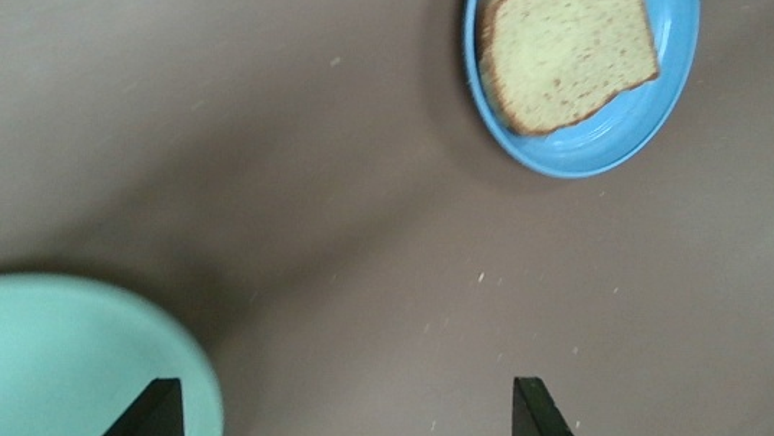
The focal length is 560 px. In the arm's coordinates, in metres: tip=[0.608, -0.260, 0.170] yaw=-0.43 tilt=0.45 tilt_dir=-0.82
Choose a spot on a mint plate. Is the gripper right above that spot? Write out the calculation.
Mint plate: at (6, 361)
Going straight down, the gripper lands at: (238, 214)
Offset right in the image: about -0.125 m
Offset up in the image: about -0.058 m
Image right, in the arm's axes = (cos(yaw), sin(yaw)) = (cos(-0.43), sin(-0.43)) = (0.909, -0.417)
Image up, in the arm's axes = (-sin(yaw), cos(yaw)) = (0.417, 0.909)
Move = offset right * image right + offset up * image up = -0.125 * (0.909, -0.417) + (-0.058) * (0.417, 0.909) = (-0.138, -0.001) m
Goal = tip + move = (0.608, -0.260) + (-0.138, -0.001) = (0.470, -0.261) m
Length of the move = sqrt((-0.138)^2 + (-0.001)^2) = 0.138 m
Lined up (within 0.02 m)? 0.138 >= 0.02, so no
